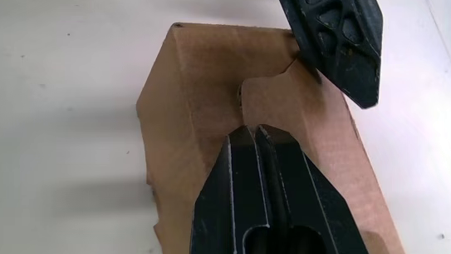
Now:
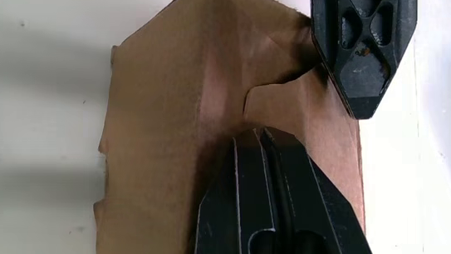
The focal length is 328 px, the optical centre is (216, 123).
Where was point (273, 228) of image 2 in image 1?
on the gripper
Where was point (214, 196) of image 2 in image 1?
on the gripper
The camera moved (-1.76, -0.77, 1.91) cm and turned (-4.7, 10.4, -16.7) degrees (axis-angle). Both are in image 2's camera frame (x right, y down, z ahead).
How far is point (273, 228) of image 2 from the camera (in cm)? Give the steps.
In image 1: it moves with the camera, so can't triangulate
Depth ≈ 6.0 cm
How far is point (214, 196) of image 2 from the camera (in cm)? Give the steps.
In image 1: it moves with the camera, so can't triangulate
Depth ≈ 6.8 cm
